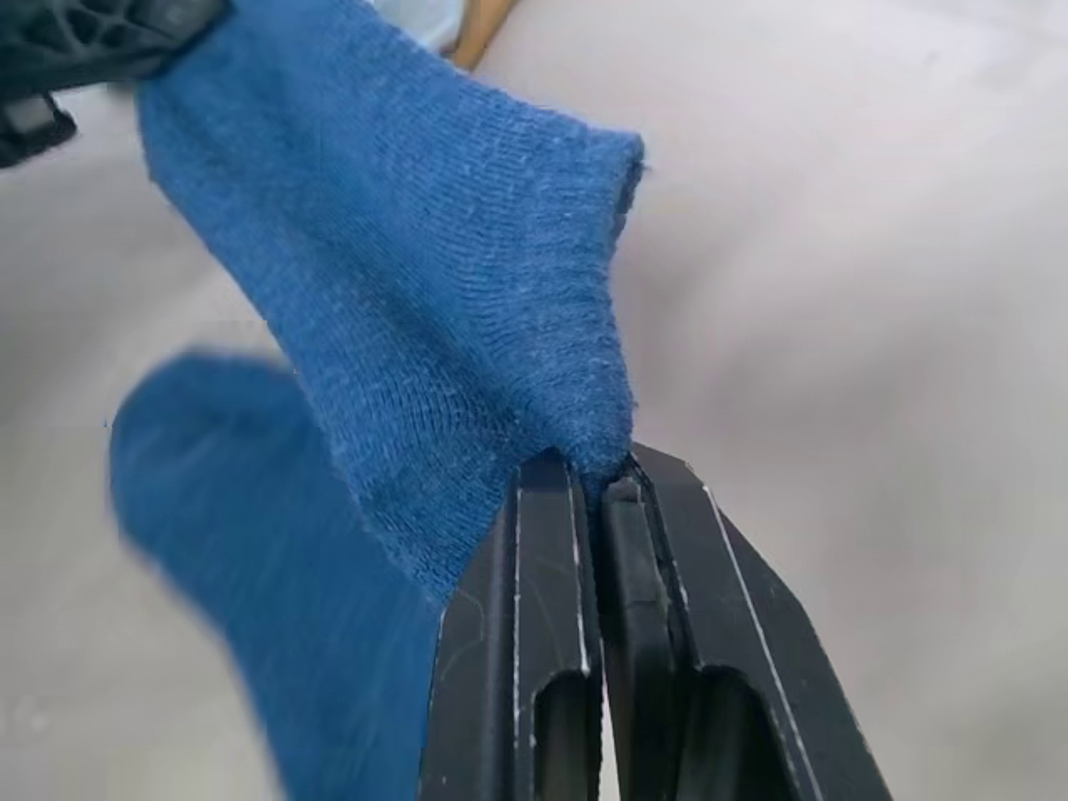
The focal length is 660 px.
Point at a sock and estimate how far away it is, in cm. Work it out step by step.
Location: (418, 224)
Endpoints: (277, 339), (615, 133)
Span in the image = √((615 - 277)² + (339 - 133)²) = 396 px
True span ≈ 7.4 cm
Distance from the camera = focal length · true span / span in the image = 660 · 7.4 / 396 = 12.3 cm
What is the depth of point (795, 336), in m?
0.177
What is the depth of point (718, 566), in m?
0.065
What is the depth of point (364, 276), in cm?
12.6
